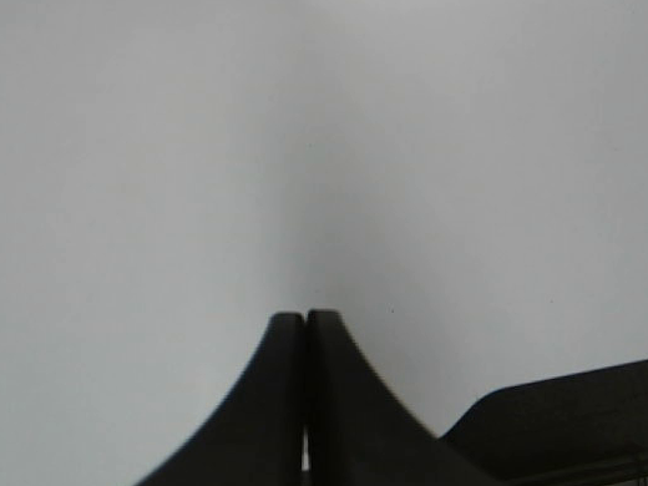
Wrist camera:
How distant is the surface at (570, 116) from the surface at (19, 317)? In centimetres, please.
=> About 39.5 cm.
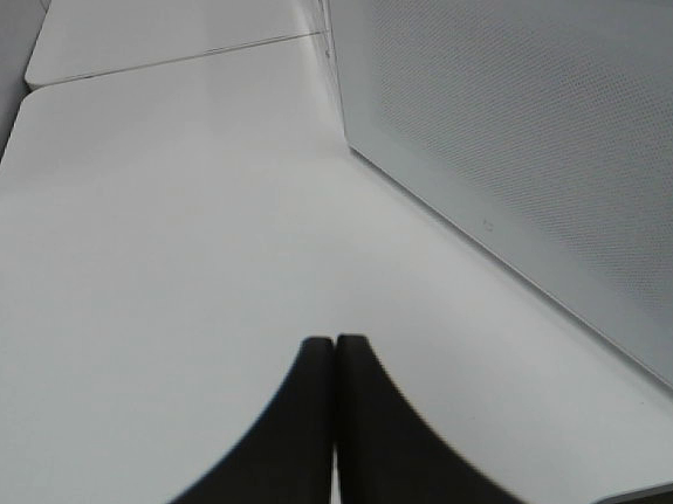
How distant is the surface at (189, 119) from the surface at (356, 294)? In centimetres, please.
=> About 29.5 cm.
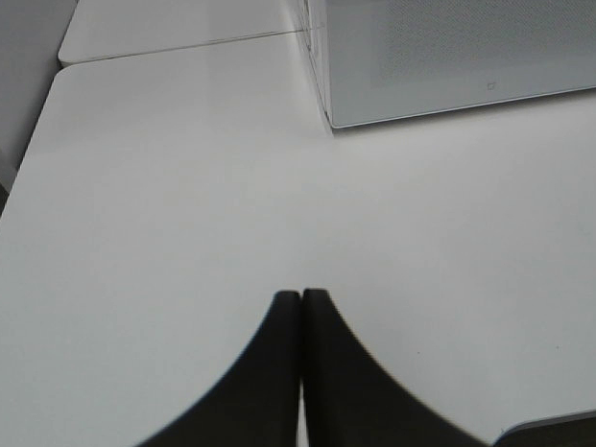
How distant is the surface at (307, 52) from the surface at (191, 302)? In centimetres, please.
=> About 40.2 cm.
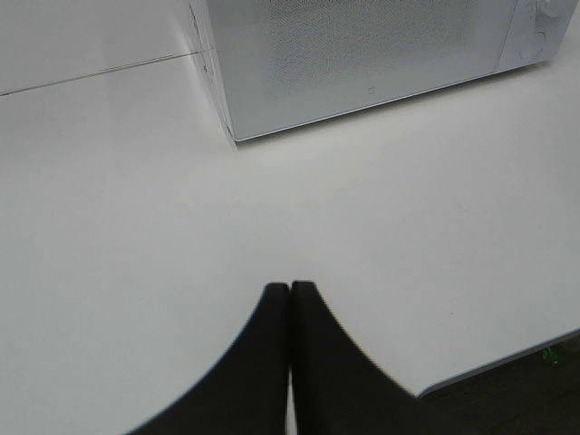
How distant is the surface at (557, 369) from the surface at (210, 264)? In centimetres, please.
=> About 106.1 cm.
